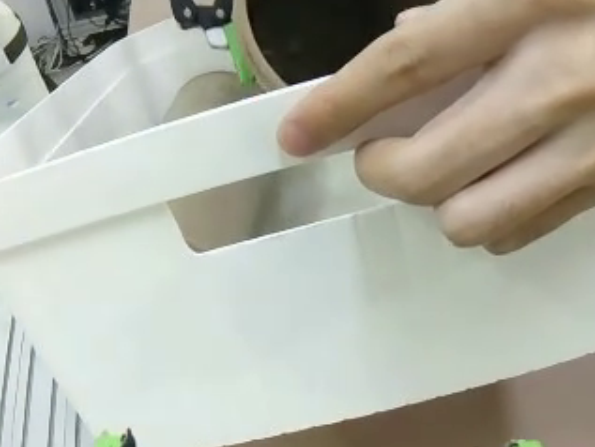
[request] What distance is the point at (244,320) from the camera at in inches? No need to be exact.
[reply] roughly 10 inches
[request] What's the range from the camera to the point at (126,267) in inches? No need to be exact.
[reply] roughly 10 inches
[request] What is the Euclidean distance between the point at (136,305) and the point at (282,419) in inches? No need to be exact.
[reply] roughly 3 inches
